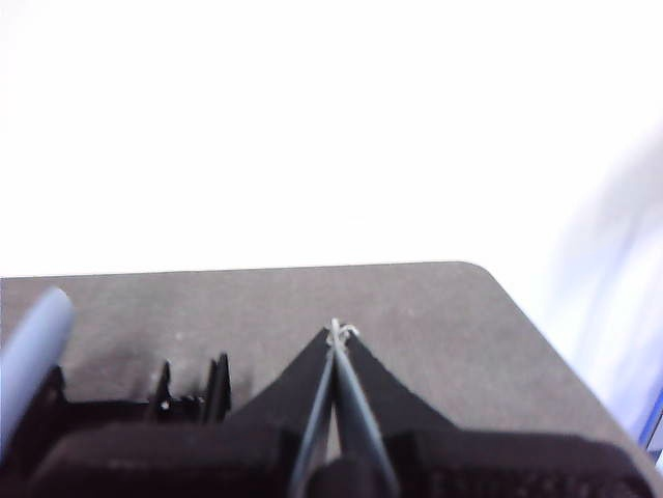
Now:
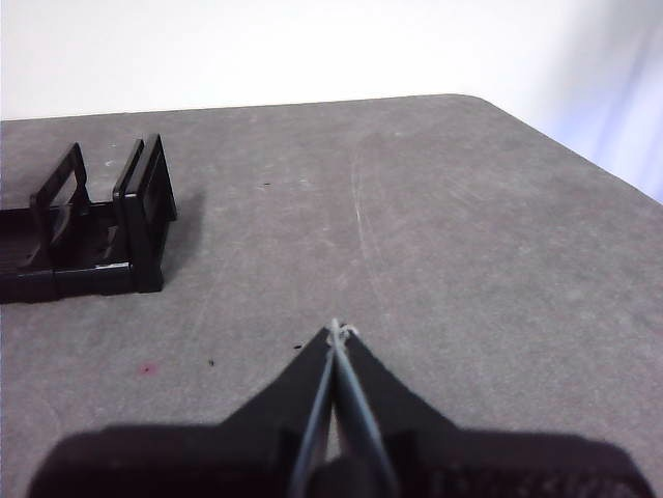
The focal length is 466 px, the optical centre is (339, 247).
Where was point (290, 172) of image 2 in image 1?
hidden
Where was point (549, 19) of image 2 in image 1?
[552, 209]
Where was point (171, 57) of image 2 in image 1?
[238, 230]
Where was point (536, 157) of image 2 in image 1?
[527, 354]
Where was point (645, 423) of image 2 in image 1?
out of view
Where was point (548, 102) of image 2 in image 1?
[551, 270]
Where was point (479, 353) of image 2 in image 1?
out of view
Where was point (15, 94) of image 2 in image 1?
[112, 252]
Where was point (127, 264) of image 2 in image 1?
hidden
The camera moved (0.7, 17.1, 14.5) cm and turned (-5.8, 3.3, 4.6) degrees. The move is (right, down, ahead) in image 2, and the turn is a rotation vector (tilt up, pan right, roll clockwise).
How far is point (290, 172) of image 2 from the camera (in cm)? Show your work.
In image 1: hidden, so can't triangulate
Depth by eye ≈ 51.4 cm
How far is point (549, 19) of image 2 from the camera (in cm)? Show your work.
In image 1: (552, 209)
Lens distortion: small
Without the rotation = (552, 209) rotated by (5.8, -3.3, -4.6) degrees = (518, 147)
Shift in y = 147 - 19 = 128 px
Pixels from centre = 147 - 247 = -100 px
Depth = (focal length * move down - pixels from centre * move ahead) / shift = (466 * 17.1 - (-100) * 14.5) / 128 = (7968.6 - (-1450)) / 128 = 9418.6 / 128 = 73.6 cm
